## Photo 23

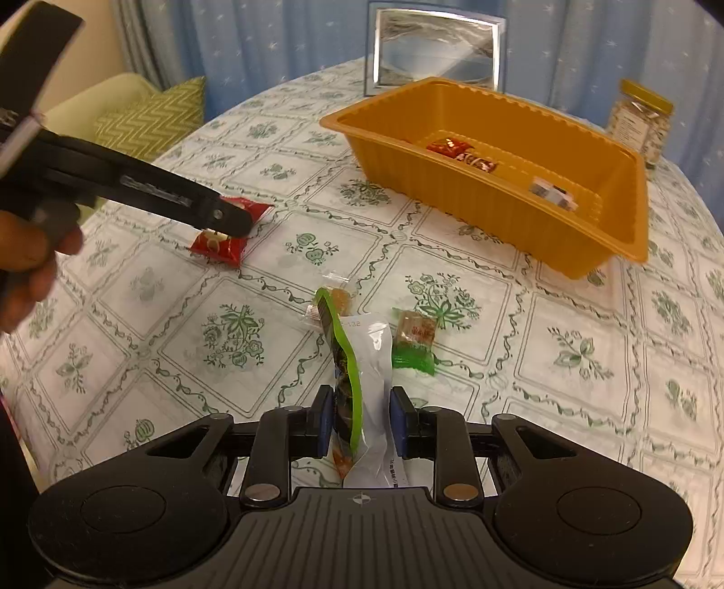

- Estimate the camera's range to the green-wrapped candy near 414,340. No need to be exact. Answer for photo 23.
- 178 millimeters.
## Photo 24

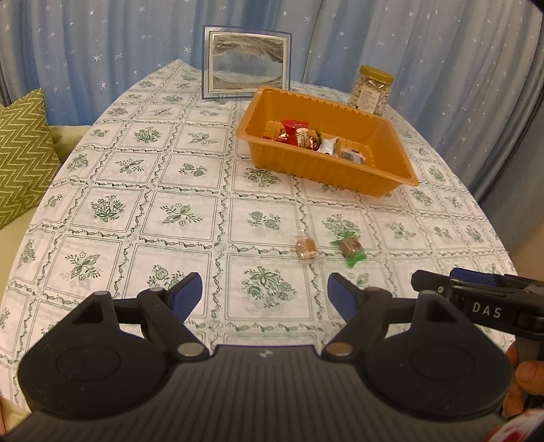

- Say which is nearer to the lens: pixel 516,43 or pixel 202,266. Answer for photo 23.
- Pixel 202,266.
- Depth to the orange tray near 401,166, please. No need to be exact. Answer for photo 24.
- 359 millimeters.
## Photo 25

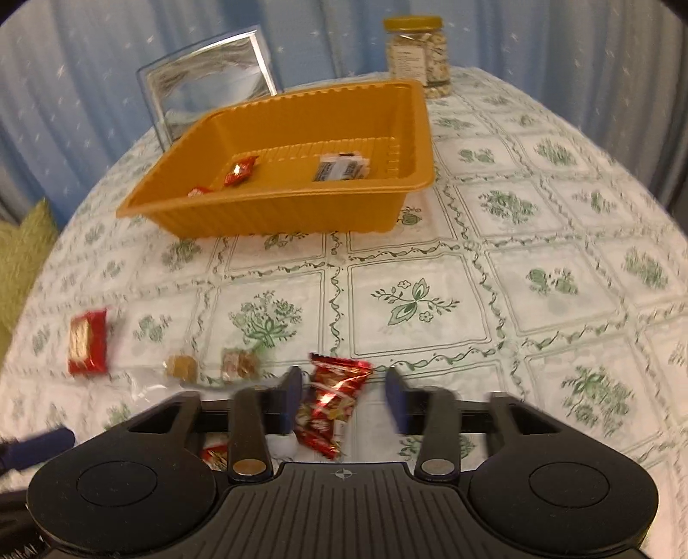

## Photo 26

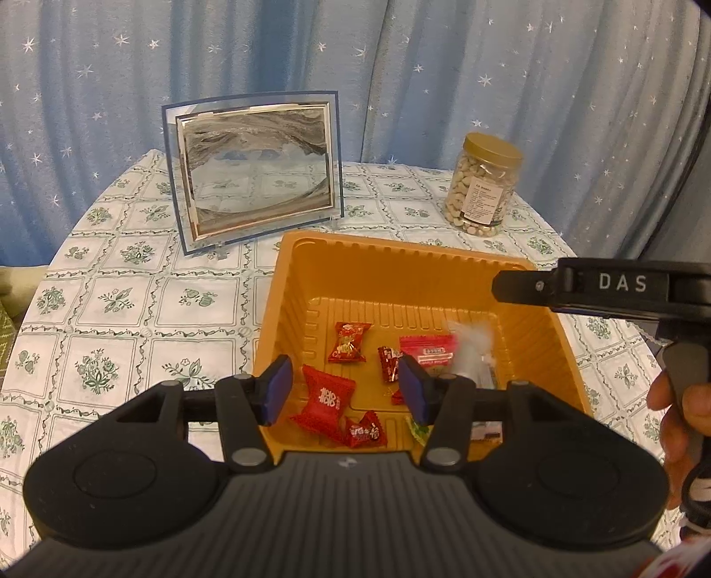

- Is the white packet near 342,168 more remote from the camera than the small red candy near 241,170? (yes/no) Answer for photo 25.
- No.
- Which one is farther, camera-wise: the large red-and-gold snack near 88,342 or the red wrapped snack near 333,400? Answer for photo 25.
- The large red-and-gold snack.
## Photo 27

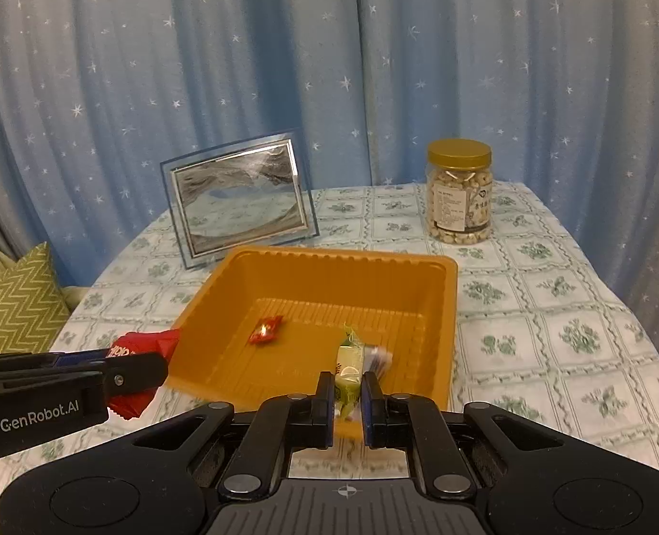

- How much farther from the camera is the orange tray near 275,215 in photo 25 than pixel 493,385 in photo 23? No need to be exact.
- 61 millimeters.
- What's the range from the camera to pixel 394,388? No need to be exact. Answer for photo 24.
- 41 millimeters.
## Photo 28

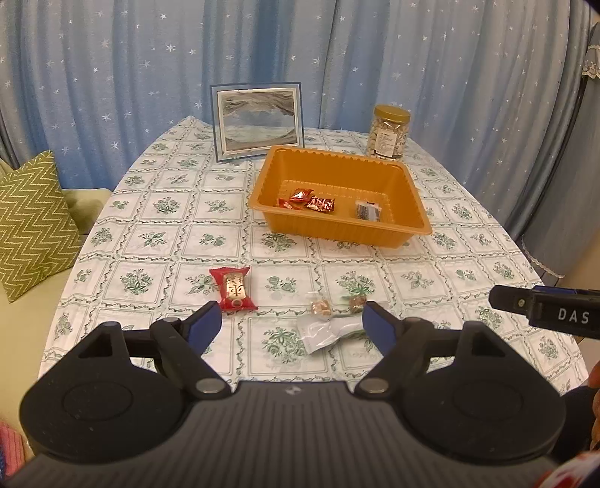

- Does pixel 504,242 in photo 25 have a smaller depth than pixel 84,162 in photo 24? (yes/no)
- Yes.
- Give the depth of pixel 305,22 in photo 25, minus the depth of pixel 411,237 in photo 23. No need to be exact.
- 234 millimeters.
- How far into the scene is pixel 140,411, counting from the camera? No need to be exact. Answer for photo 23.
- 165 millimeters.
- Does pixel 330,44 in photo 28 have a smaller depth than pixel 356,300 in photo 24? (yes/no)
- No.
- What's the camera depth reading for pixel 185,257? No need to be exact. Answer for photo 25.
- 271 millimeters.
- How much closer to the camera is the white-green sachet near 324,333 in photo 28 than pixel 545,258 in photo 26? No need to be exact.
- 159 millimeters.
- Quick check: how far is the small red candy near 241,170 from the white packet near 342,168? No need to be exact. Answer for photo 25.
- 125 millimeters.
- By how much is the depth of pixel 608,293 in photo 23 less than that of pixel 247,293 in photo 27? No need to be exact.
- 229 millimeters.
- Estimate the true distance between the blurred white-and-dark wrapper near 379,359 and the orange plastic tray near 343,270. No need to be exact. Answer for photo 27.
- 115 millimeters.
